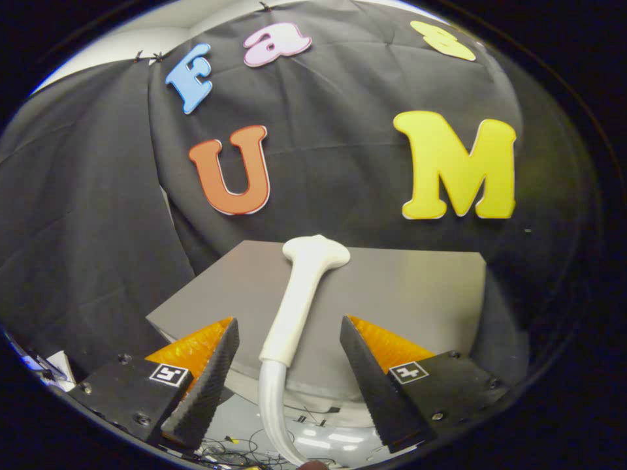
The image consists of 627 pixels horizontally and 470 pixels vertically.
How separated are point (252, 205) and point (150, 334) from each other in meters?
0.685

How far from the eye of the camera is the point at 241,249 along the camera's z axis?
0.421 metres

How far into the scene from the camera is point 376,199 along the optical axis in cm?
54.3

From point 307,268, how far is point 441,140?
0.472m

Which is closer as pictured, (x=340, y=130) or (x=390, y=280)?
(x=390, y=280)

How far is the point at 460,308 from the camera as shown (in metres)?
0.202

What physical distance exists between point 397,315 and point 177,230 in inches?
32.70

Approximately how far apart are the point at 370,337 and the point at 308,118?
1.860 feet

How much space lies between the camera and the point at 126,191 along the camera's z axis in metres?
0.468

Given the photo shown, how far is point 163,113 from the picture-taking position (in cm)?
49.5

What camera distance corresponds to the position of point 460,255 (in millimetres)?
312

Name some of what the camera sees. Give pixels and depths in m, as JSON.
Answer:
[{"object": "grey table", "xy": [417, 287], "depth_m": 0.256}, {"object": "white garment steamer", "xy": [298, 294], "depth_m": 0.226}]

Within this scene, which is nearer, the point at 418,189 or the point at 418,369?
the point at 418,369

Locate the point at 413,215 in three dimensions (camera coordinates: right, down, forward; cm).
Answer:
(26.9, -5.9, 51.5)

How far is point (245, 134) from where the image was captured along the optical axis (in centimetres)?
52.9

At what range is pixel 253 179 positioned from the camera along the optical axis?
1.965 ft

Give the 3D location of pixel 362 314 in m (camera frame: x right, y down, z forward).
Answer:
(0.059, 0.105, 0.223)

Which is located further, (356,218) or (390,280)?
(356,218)
